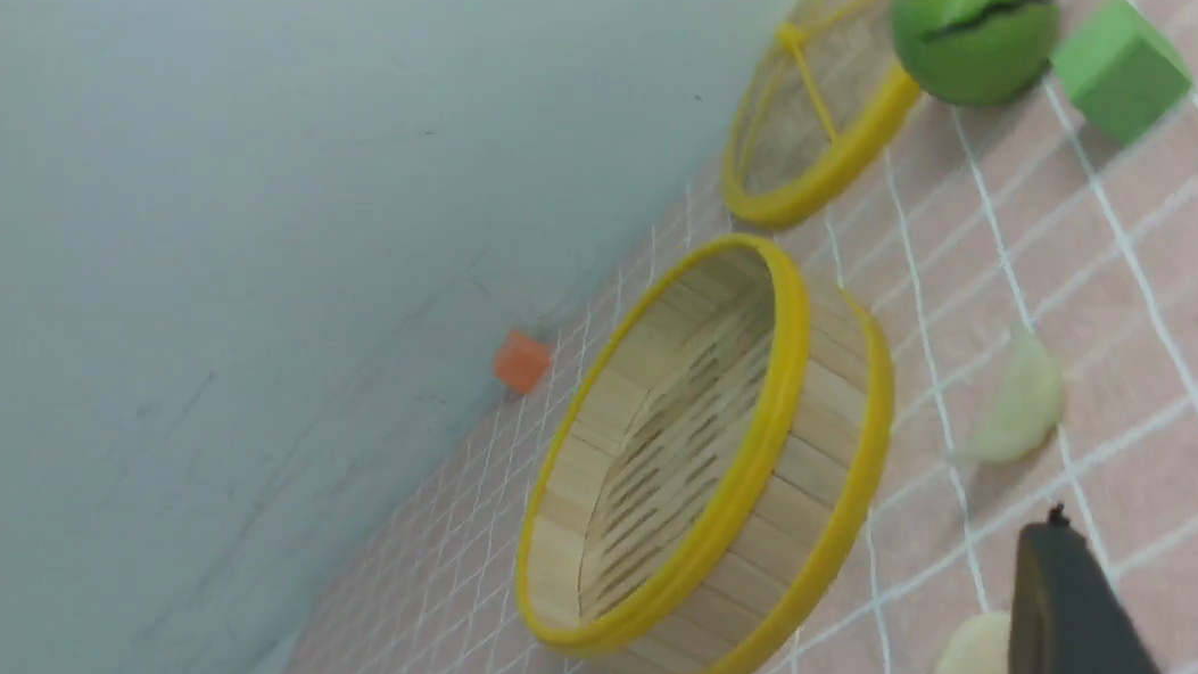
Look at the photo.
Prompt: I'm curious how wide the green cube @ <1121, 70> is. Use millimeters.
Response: about 47 millimeters

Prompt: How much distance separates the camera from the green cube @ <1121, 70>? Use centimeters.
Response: about 39 centimeters

